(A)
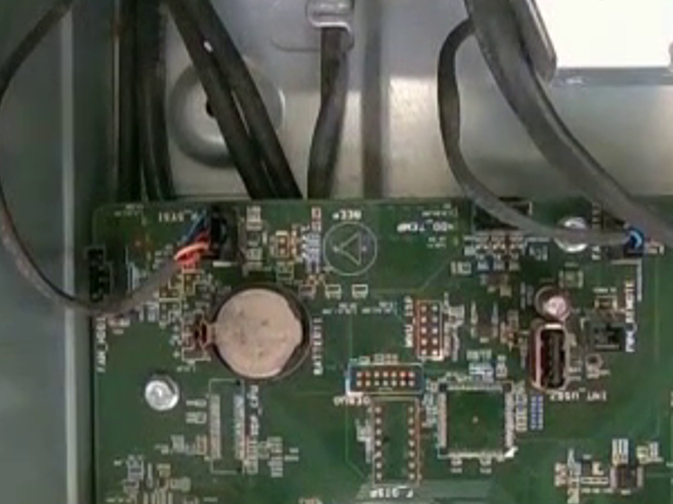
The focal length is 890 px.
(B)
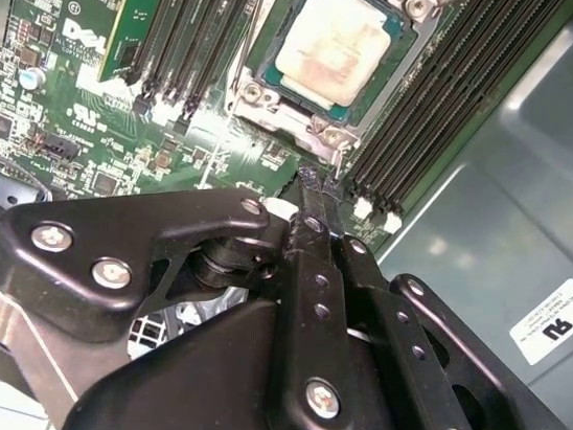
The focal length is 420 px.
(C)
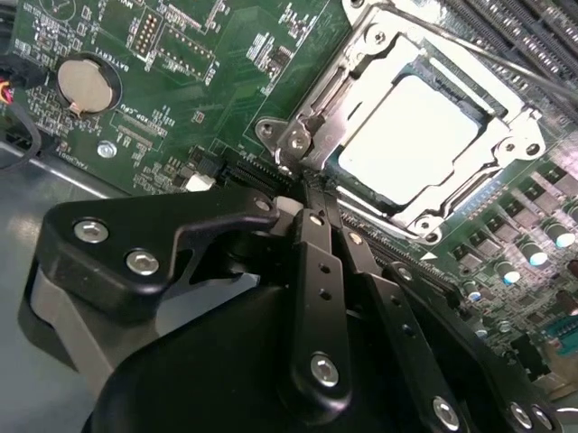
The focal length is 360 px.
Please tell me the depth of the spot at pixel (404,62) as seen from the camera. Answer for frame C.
12.3 centimetres

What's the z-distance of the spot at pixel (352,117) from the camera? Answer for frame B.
21.5 centimetres

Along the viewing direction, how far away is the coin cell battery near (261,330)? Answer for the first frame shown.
20.1 centimetres

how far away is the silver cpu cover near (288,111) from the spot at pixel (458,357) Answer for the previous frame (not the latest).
14.2 centimetres

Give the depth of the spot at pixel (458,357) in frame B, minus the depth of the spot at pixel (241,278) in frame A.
-10.5 centimetres

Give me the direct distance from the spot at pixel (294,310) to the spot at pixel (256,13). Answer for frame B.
15.4 centimetres

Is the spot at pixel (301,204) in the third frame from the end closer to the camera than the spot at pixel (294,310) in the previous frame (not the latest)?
no

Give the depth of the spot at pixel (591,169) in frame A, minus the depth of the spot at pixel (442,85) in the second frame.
-5.8 centimetres

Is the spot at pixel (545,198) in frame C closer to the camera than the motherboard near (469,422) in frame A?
yes

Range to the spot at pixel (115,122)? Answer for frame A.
22.6 centimetres

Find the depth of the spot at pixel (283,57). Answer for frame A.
22.6 centimetres

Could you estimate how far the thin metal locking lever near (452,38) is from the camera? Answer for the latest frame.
12.3 centimetres

